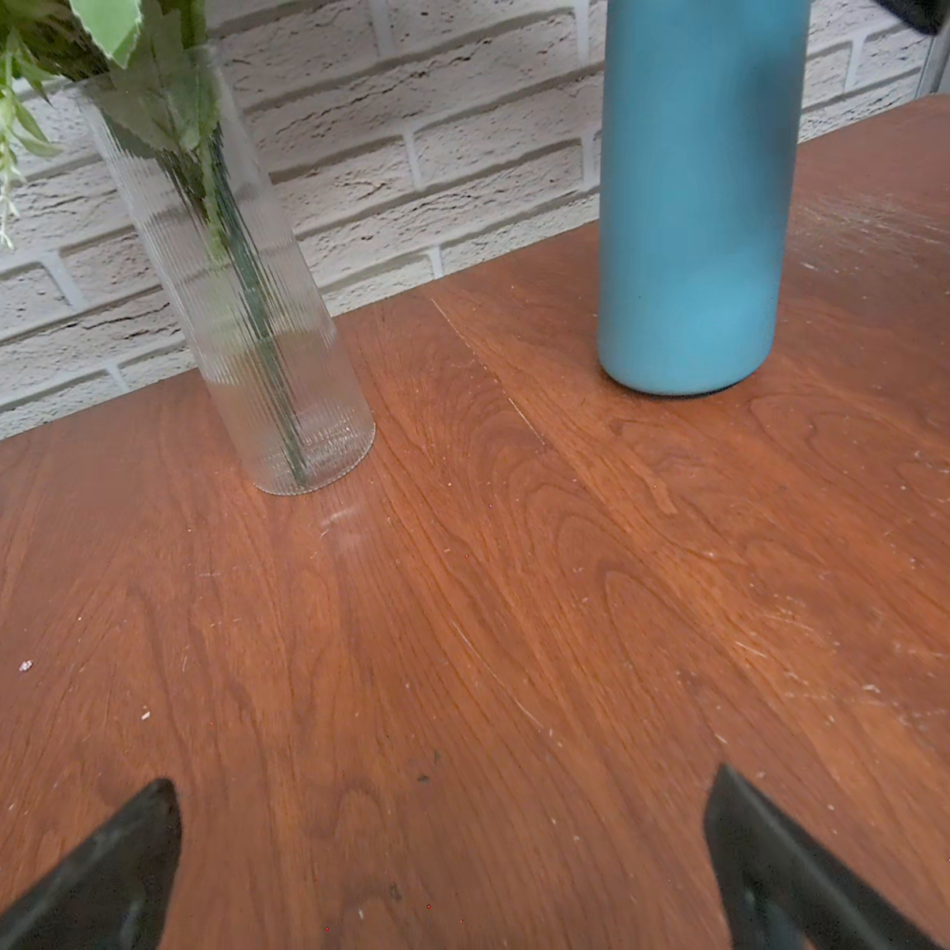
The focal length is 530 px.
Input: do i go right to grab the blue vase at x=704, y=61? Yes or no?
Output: Yes
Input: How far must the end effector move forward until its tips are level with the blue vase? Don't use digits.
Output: Twenty-one centimetres
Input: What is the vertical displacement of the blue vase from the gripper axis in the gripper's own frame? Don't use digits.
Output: Up fourteen centimetres
